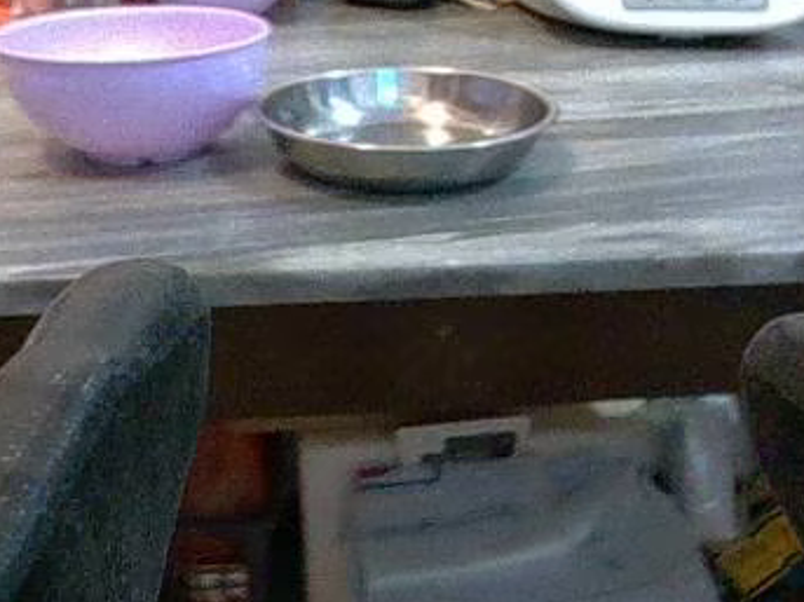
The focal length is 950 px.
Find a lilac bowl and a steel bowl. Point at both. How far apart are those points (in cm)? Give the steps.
Lilac bowl: pixel (127, 83), depth ≈ 44.5 cm
Steel bowl: pixel (387, 127), depth ≈ 53.8 cm
Gap across the image ≈ 11.8 cm
Depth gap = 53.8 − 44.5 = 9.3 cm
Total distance = √(gap across the image² + depth gap²) = √(11.8² + 9.3²) = 15.0 cm
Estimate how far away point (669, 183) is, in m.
0.480
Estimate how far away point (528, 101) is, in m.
0.524
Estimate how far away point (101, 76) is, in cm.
44.1
